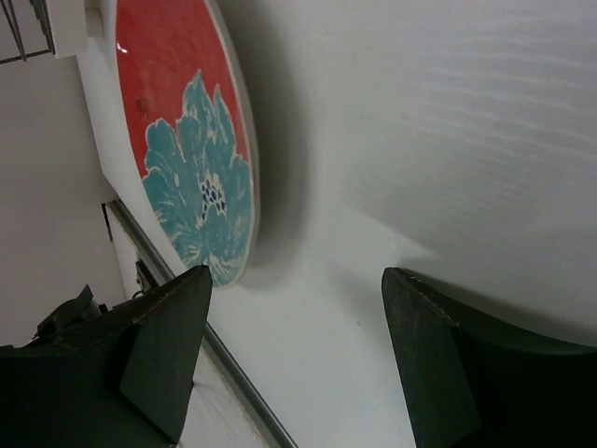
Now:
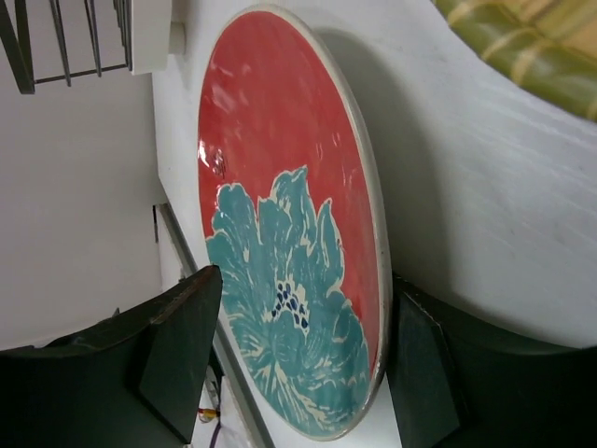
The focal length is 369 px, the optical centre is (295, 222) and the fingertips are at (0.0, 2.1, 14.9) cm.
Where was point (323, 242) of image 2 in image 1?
[220, 124]
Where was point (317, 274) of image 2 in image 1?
[222, 154]
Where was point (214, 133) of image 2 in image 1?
[133, 81]
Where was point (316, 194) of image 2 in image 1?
[209, 87]
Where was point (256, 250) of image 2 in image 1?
[182, 170]
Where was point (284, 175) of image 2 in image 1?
[189, 87]
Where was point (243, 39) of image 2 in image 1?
out of view
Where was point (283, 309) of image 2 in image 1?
[208, 206]
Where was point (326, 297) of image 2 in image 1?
[230, 168]
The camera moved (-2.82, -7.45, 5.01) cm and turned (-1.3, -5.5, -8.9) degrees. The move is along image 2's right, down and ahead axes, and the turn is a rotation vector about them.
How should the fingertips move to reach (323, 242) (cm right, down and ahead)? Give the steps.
Same point in image 1: (220, 124)
Lens distortion: small
Without the rotation = (220, 124) rotated by (1.3, 5.5, 8.9) degrees = (272, 109)
Disparity in y = 109 - 242 = -133 px
Pixels from centre = 109 - 222 = -113 px
Depth = (focal length * move down - pixels from centre * move ahead) / disparity = (369 * (-7.45) - (-113) * 5.01) / (-133) = (-2749.05 - (-566.13)) / (-133) = -2182.92 / (-133) = 16.4 cm
Right of the camera = (x - centre x) * depth / focal length = (323 - 295) * 16.4 / 369 = 1.2 cm
Down from the camera = (y - centre y) * depth / focal length = (242 - 222) * 16.4 / 369 = 0.9 cm
Offset = (right, down, depth) - fingertips = (1.2, 0.9, 16.4) - (0.0, 2.1, 14.9) = (1.2, -1.2, 1.5) cm
If I closed now, would that point be between the fingertips? no
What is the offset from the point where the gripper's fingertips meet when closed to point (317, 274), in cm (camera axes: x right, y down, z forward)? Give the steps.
Same point in image 1: (222, 154)
Lens distortion: small
Without the rotation = (222, 154) rotated by (1.3, 5.5, 8.9) degrees = (270, 139)
Disparity in y = 139 - 274 = -135 px
Pixels from centre = 139 - 222 = -83 px
Depth = (focal length * move down - pixels from centre * move ahead) / disparity = (369 * (-7.45) - (-83) * 5.01) / (-135) = (-2749.05 - (-415.83)) / (-135) = -2333.22 / (-135) = 17.3 cm
Right of the camera = (x - centre x) * depth / focal length = (317 - 295) * 17.3 / 369 = 1.0 cm
Down from the camera = (y - centre y) * depth / focal length = (274 - 222) * 17.3 / 369 = 2.4 cm
Offset = (right, down, depth) - fingertips = (1.0, 2.4, 17.3) - (0.0, 2.1, 14.9) = (1.0, 0.3, 2.4) cm
If I closed now, would that point be between the fingertips? no
